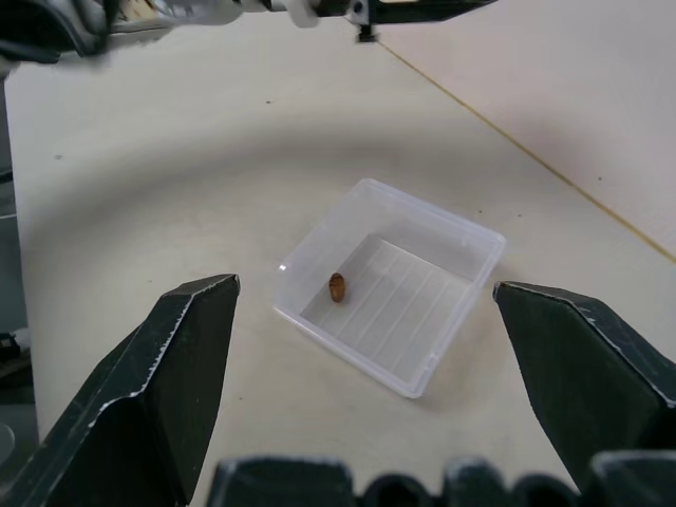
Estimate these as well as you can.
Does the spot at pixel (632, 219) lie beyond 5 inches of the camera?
yes

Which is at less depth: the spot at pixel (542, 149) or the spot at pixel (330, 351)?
spot at pixel (330, 351)

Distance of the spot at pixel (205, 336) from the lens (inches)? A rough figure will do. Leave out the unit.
3

